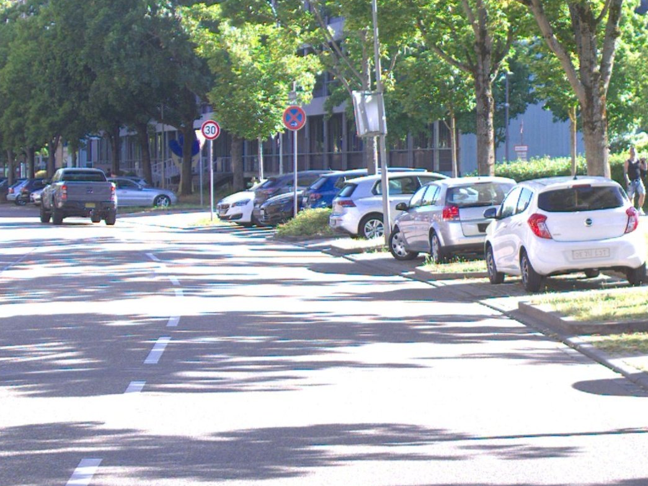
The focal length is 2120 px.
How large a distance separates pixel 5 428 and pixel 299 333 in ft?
26.3

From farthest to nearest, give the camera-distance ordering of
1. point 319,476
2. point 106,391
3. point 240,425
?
point 106,391, point 240,425, point 319,476

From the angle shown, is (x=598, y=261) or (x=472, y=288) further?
(x=472, y=288)

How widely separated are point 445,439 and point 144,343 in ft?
24.6

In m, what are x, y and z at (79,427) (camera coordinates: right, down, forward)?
(-1.49, 1.12, 13.01)

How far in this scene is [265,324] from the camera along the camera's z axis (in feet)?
73.8

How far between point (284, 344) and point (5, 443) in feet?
24.7

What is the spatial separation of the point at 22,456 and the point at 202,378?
15.6ft

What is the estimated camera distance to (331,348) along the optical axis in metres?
19.3

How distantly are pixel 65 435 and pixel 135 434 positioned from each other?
0.42 m

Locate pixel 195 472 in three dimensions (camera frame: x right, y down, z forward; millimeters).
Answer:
(-669, 1189, 11079)

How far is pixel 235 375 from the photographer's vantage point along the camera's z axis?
53.8 ft

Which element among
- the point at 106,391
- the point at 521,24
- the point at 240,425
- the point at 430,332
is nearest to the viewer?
the point at 240,425

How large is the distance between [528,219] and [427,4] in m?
15.1

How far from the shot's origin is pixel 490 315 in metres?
24.2

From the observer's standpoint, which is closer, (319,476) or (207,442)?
(319,476)

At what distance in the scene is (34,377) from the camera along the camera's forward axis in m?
16.5

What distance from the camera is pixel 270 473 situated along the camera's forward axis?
1114cm

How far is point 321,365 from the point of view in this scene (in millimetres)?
17384

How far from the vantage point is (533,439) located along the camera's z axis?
1265 centimetres

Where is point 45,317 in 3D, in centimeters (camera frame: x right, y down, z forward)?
(-317, 83, 2419)

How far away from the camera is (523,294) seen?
92.8ft

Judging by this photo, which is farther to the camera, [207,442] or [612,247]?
[612,247]
